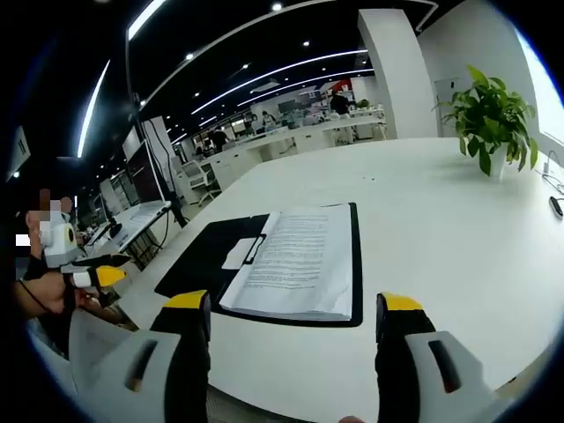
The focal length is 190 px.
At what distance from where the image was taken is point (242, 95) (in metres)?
5.215

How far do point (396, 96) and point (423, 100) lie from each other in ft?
1.509

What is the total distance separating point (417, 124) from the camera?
2.009 metres

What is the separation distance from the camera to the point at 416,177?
0.472m

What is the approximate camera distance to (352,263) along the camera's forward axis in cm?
28.5

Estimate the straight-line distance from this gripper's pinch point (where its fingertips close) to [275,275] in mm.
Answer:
194

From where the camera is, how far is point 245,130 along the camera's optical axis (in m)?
5.616

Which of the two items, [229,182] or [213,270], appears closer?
[213,270]

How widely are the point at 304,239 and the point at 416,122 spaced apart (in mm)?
2817

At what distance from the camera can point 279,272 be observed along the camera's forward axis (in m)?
0.316

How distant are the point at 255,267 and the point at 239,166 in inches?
101.26

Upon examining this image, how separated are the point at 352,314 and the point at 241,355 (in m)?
0.166

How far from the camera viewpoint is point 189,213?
9.976 ft

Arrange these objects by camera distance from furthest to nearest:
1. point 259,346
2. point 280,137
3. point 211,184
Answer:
point 211,184 > point 280,137 > point 259,346

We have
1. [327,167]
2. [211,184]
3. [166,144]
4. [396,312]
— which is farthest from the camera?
[166,144]

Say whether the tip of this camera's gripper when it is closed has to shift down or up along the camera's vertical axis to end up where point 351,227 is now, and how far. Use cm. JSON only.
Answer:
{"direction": "up", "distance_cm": 3.6}

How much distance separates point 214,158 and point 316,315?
10.637 ft

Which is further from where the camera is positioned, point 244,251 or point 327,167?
point 327,167

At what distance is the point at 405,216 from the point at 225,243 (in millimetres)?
449

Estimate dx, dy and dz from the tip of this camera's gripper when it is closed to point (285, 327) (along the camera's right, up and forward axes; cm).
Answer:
(-0.9, -9.6, 10.4)

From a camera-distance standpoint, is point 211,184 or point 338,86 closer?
point 211,184

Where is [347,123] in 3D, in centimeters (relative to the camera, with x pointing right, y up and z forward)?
(82.1, 128.9, 230.3)

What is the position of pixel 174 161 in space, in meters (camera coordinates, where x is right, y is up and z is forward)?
(-2.385, 1.121, 3.241)

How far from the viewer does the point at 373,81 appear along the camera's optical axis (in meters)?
4.773

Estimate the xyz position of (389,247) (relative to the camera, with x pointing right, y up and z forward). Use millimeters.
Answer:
(178, -57, 295)

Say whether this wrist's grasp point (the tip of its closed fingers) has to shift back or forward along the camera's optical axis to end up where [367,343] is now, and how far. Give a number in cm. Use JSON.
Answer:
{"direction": "forward", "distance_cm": 4.7}

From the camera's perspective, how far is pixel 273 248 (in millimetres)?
380
